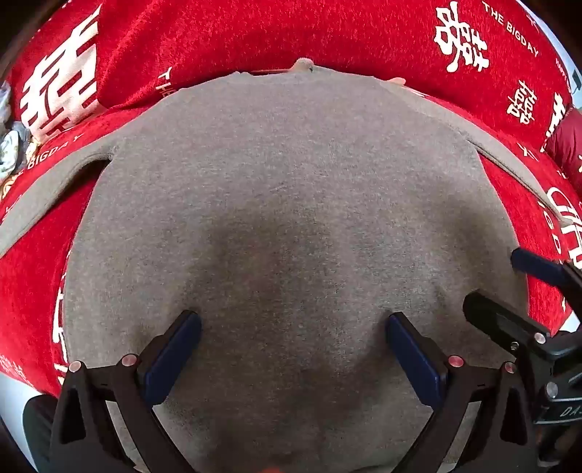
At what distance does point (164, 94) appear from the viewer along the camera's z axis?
0.895 ft

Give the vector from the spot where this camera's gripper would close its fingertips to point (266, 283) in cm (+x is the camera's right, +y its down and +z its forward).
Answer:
(-1.4, -1.7, -1.3)

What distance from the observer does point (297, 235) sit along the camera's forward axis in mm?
130

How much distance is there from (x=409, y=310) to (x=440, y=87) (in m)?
0.44

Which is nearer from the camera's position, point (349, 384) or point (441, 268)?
point (349, 384)

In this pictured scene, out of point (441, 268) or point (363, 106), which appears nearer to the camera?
point (441, 268)

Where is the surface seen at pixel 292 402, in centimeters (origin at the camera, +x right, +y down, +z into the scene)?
(0.0, 6.9, 8.4)

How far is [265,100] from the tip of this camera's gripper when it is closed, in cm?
20.8

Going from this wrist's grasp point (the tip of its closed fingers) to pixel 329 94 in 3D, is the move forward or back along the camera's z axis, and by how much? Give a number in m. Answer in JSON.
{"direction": "forward", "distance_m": 0.083}

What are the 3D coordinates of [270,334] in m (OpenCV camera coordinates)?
(-0.010, 0.039, 0.097)

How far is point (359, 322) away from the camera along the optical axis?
0.11 metres

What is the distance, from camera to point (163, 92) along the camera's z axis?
26.9 cm

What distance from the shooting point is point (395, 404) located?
0.08m

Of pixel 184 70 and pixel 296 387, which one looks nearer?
pixel 296 387

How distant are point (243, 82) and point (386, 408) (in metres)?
0.36

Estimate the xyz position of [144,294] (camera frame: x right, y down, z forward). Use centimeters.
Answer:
(-8.8, 2.7, 11.1)

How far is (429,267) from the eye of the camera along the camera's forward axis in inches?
4.68

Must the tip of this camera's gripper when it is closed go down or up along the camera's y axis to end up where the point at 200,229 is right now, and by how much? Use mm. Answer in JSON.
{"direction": "up", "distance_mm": 47}

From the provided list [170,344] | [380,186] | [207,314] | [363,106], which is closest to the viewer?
[170,344]

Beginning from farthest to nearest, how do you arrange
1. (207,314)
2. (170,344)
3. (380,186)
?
(380,186) → (207,314) → (170,344)

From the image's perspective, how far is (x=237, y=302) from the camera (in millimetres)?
113

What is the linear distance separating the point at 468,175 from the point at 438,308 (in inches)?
5.48

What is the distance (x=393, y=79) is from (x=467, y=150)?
226 millimetres

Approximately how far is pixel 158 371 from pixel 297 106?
0.24 meters

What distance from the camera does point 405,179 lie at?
5.90 inches

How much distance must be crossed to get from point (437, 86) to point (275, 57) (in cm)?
30.6

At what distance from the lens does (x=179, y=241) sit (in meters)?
0.13
